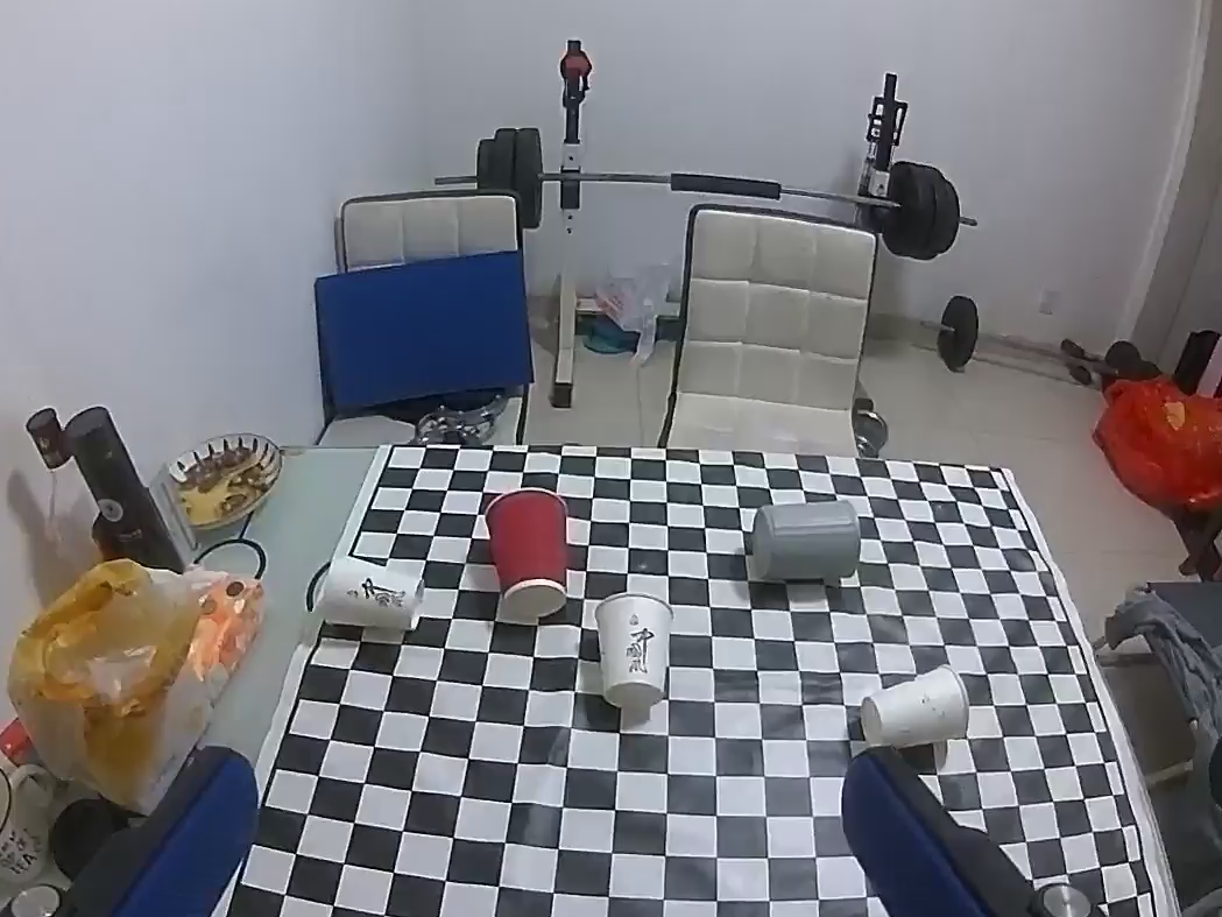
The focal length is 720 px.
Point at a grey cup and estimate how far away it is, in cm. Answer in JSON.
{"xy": [805, 541], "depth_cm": 70.8}
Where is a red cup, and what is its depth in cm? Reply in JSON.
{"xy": [529, 552], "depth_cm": 70.8}
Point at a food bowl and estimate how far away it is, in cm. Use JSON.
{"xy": [223, 477], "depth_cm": 88.4}
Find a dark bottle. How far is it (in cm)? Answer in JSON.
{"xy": [121, 498], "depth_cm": 61.9}
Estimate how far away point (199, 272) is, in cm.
92.9
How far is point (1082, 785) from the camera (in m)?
0.548
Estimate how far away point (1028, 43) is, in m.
1.647
